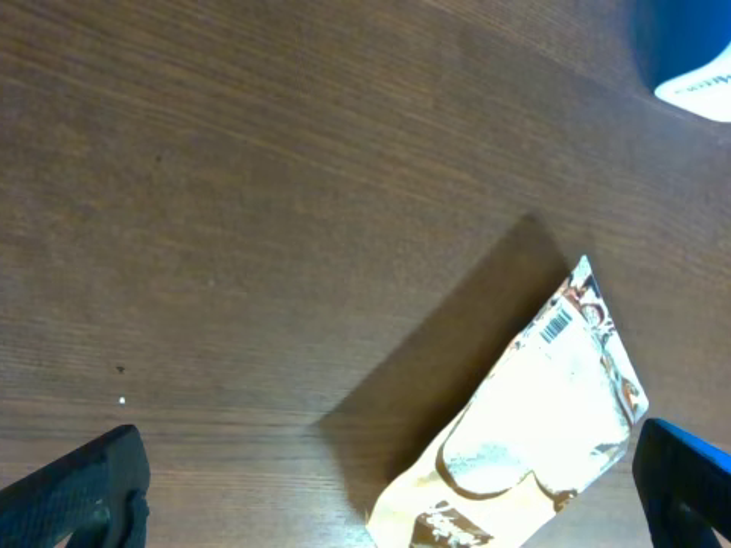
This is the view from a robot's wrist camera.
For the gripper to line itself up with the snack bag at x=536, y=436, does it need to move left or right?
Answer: Right
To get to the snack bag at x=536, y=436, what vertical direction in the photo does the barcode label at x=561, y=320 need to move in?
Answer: Down
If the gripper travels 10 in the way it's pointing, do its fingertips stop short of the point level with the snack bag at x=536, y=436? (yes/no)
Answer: No
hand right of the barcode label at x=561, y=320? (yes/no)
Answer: No
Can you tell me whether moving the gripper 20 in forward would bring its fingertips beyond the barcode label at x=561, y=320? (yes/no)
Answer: Yes
